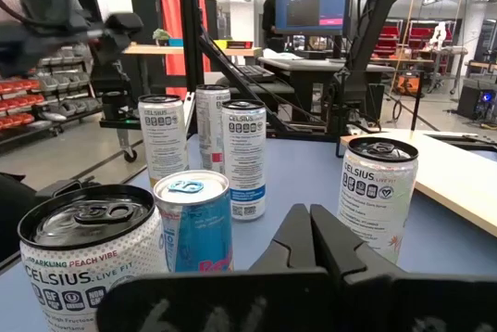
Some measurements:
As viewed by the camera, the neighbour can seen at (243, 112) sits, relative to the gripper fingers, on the left.
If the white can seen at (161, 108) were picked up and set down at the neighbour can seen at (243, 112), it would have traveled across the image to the right.
